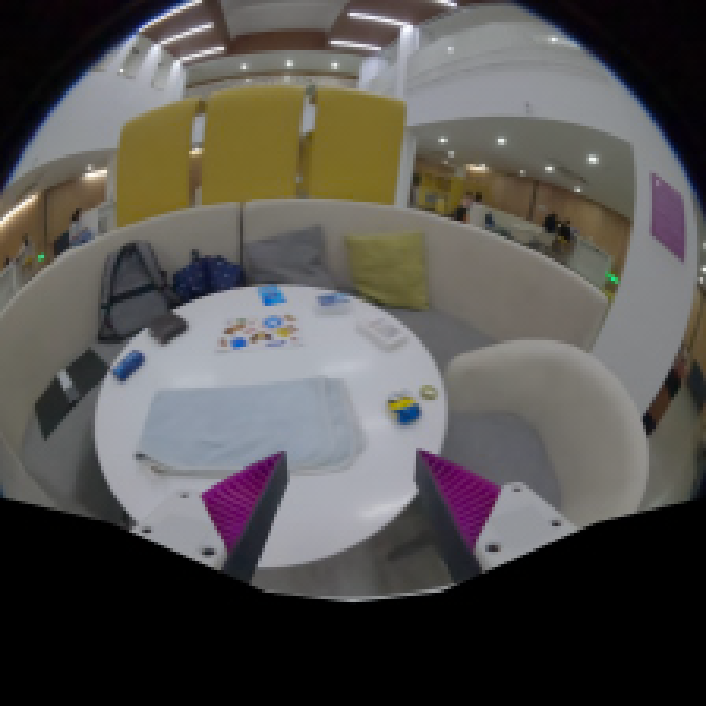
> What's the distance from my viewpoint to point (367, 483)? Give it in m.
0.391 meters
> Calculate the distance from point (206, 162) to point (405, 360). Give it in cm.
147.0 centimeters
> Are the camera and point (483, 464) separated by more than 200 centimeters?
No
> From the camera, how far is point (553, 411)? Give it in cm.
68.8 centimeters
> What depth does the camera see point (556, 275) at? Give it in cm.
95.3 centimeters
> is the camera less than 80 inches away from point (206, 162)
Yes
